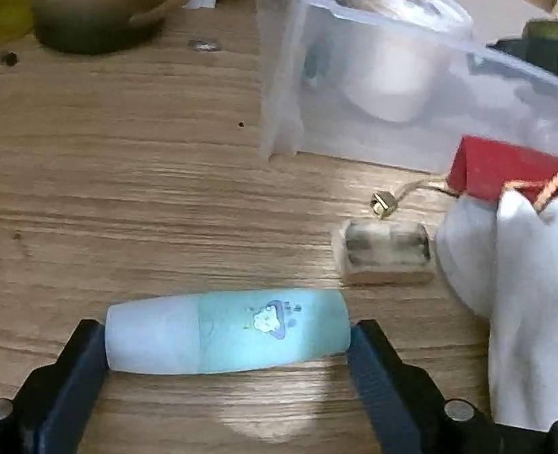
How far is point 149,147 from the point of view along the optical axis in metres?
0.172

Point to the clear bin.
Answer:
[365,82]

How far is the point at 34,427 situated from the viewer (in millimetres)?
62

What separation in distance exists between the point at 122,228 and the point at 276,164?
7.3cm

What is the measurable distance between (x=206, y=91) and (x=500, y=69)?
0.143m

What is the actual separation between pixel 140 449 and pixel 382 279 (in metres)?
0.101

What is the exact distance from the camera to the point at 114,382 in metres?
0.111

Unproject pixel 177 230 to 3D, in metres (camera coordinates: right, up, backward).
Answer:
(-0.037, -0.001, -0.150)

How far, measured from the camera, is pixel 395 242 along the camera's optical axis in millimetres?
154

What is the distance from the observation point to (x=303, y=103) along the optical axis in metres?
0.159

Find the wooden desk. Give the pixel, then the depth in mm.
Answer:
(28,190), 145 mm

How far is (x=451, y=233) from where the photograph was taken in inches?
6.33

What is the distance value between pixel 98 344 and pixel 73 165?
0.091 m

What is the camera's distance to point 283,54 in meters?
0.139

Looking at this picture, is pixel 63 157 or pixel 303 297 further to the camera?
pixel 63 157

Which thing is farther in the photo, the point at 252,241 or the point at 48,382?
the point at 252,241

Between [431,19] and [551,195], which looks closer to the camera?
[551,195]

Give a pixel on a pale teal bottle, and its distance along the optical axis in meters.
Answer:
(227,340), 0.108 meters

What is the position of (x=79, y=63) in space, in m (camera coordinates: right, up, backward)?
(-0.111, 0.094, -0.203)

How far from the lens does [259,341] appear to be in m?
0.109
